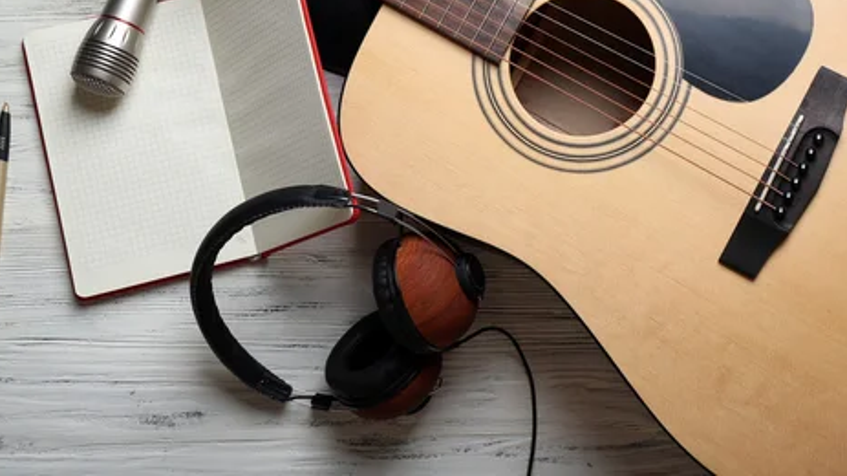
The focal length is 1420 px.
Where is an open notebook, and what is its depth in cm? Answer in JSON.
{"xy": [189, 129], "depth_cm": 113.0}
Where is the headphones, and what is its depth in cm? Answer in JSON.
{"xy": [381, 337], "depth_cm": 103.6}
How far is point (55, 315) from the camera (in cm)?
112.9
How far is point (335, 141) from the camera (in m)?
1.01
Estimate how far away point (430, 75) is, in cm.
99.6
